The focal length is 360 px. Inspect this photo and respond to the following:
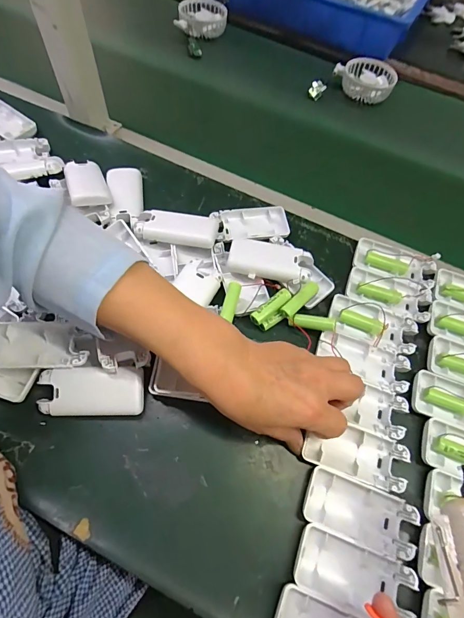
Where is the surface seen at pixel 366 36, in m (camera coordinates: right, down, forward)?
(0.240, -0.487, 0.637)

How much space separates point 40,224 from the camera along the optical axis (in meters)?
0.25

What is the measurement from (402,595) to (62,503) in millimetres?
292

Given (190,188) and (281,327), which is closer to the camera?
(281,327)

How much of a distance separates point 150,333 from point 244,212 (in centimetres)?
24.4

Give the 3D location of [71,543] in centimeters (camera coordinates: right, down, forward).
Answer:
(-15.5, 22.7, 34.9)

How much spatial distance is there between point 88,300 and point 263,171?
48.1 centimetres

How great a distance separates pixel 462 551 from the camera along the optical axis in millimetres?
232

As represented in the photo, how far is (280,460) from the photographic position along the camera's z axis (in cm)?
33.8

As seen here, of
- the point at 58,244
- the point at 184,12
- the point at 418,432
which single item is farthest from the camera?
the point at 184,12

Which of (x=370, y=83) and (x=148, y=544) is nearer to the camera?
(x=148, y=544)

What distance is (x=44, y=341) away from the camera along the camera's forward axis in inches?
13.64

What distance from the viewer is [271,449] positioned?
34.2 centimetres

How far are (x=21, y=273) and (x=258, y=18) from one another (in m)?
0.71

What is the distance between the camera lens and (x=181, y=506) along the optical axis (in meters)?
0.32

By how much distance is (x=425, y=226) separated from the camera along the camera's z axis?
593 millimetres

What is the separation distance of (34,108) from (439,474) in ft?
2.23

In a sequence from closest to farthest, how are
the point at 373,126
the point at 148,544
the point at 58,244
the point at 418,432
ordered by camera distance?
1. the point at 58,244
2. the point at 148,544
3. the point at 418,432
4. the point at 373,126

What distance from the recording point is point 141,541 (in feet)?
0.99

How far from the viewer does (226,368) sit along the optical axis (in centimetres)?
26.8

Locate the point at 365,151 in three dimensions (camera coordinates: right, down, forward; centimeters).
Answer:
(22.4, -26.3, 59.8)

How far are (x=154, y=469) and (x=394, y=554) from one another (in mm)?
216

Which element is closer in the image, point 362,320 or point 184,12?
point 362,320
